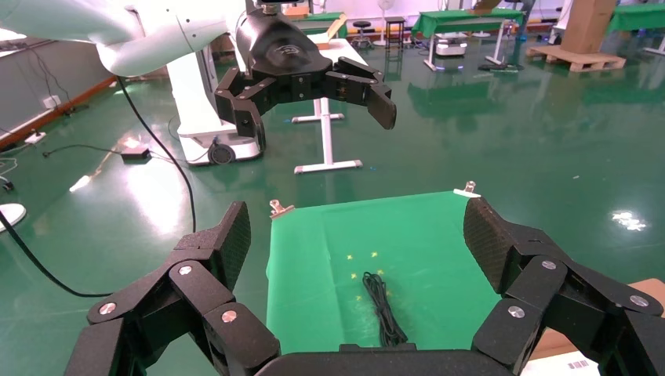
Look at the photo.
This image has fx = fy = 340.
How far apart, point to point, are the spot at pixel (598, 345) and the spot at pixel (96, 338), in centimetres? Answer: 12.7 cm
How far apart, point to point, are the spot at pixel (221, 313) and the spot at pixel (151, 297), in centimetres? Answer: 2.5 cm
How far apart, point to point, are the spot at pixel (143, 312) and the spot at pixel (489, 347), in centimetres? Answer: 8.6 cm
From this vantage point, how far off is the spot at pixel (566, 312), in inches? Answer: 3.7 in
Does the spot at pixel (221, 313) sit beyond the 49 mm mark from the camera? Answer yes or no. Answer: yes
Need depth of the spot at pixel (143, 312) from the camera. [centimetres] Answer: 9.1 cm
